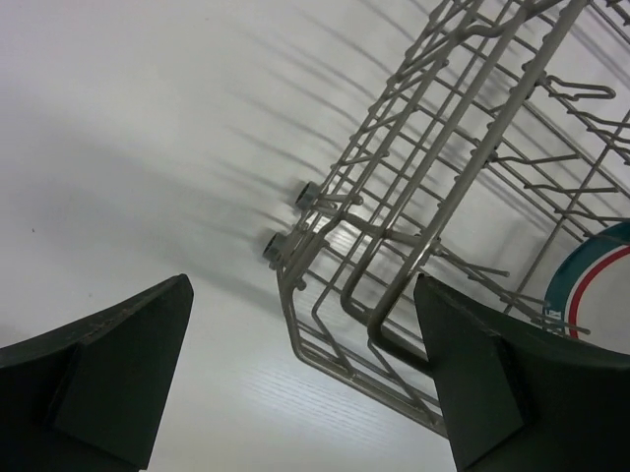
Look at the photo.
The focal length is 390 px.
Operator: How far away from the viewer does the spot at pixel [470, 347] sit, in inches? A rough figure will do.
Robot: 4 inches from the camera.
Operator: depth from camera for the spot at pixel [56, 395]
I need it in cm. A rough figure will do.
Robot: The depth is 7 centimetres.
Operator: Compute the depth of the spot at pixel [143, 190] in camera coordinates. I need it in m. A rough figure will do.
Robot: I'd estimate 0.33 metres.
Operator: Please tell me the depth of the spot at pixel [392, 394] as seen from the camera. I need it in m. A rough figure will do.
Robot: The camera is 0.24 metres from the spot at pixel [392, 394].
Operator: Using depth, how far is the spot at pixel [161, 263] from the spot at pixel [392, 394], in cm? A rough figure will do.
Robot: My estimate is 22 centimetres.
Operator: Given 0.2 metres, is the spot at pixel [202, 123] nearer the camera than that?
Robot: No.
